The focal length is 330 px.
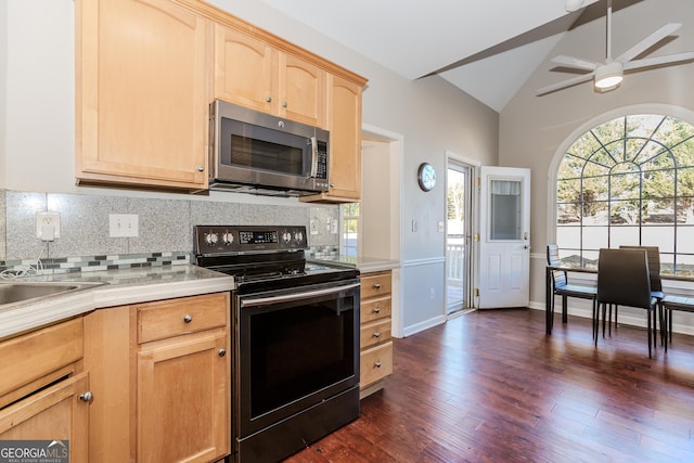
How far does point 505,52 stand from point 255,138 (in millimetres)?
3905

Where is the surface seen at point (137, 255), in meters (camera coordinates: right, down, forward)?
(-1.11, 0.13, 1.73)

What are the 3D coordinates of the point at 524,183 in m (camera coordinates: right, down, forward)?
(2.54, -0.68, 4.68)

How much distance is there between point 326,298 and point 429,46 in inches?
93.0

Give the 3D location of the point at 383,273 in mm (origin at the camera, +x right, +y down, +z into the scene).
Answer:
(251, 292, 2258)

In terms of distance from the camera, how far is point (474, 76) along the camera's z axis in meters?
4.27

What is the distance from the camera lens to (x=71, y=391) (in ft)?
3.57

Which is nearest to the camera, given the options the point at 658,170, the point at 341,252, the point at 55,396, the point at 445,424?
the point at 55,396

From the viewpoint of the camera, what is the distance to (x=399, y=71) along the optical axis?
329cm

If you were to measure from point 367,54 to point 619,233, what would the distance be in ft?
12.7

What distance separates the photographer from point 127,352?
4.02 ft

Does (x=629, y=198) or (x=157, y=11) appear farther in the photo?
(x=629, y=198)

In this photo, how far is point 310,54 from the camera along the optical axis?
208 centimetres

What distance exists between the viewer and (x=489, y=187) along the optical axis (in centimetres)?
463

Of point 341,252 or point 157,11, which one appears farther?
point 341,252

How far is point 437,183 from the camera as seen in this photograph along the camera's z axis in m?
3.91

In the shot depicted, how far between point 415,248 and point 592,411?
1.96 metres

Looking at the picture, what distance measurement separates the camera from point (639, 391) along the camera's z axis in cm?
229

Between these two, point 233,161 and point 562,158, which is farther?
point 562,158

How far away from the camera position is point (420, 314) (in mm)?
3662

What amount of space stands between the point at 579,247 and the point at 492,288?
4.20 feet

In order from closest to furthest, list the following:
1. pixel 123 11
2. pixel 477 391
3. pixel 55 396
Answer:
pixel 55 396 < pixel 123 11 < pixel 477 391

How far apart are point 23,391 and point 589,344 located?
413 cm
